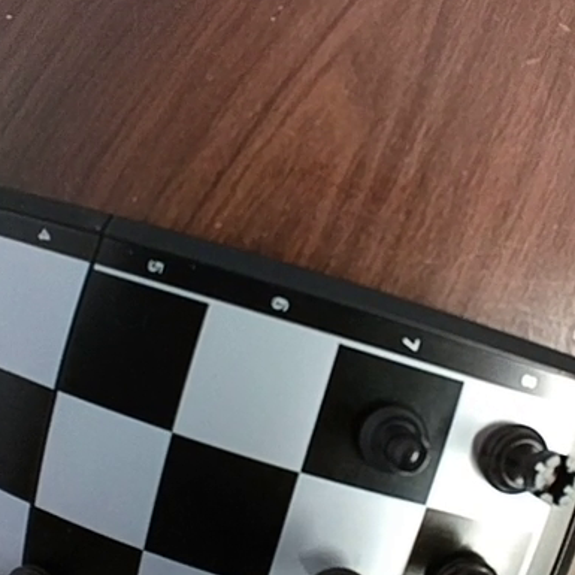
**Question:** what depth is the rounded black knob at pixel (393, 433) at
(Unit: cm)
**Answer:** 10.9

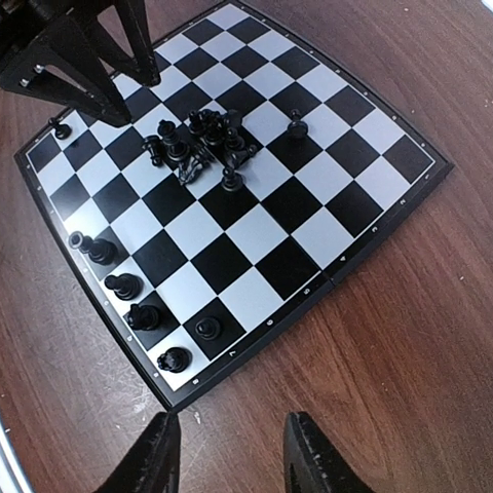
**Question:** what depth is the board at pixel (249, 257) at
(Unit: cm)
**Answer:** 23.5

